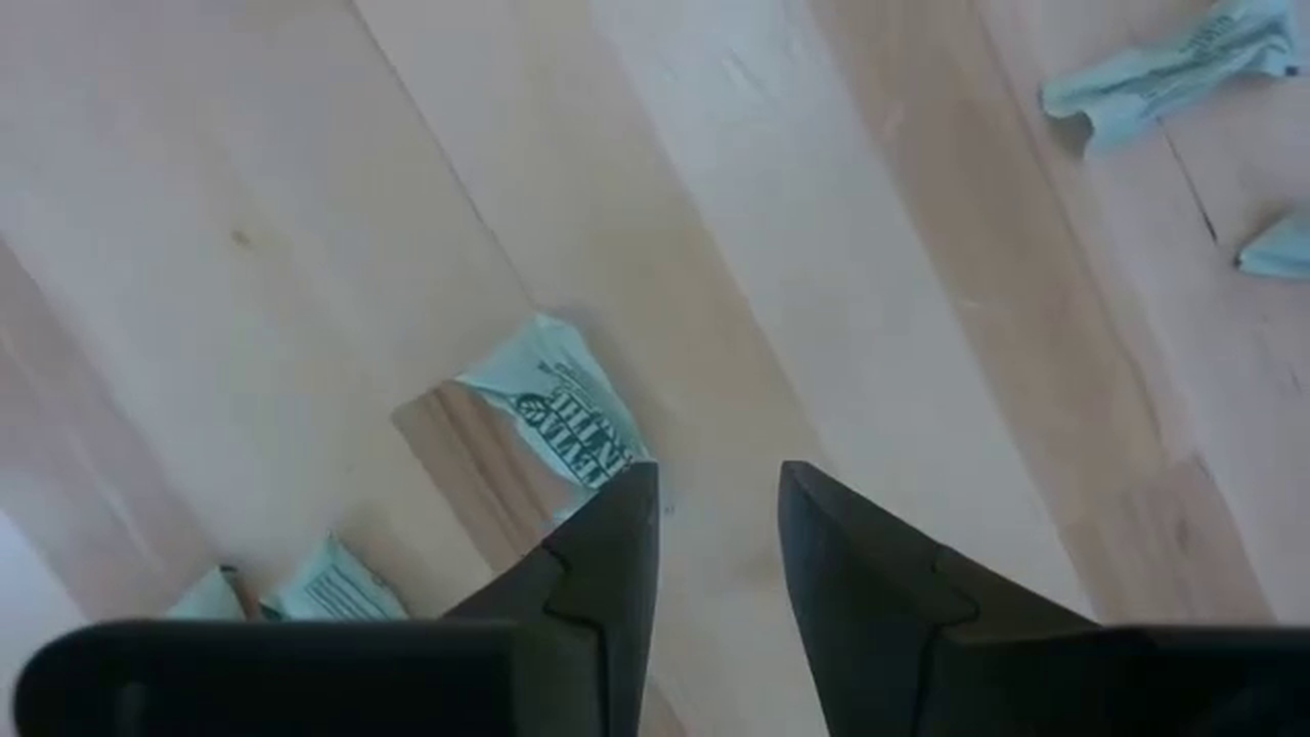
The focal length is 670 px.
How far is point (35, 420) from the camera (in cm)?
15.3
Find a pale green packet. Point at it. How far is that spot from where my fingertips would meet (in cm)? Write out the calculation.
Where the fingertips would meet: at (720, 486), depth ≈ 10.9 cm
Pale green packet: at (543, 381), depth ≈ 15.5 cm
Forward = object depth - fingertip depth = 15.5 - 10.9 = 4.6 cm
Right of the fingertips ≈ -3.7 cm
Down from the fingertips ≈ -1.7 cm
Distance = √(forward² + right² + down²) = √(4.6² + (-3.7)² + (-1.7)²) = 6.1 cm
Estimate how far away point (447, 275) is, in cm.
15.4
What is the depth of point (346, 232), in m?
0.151
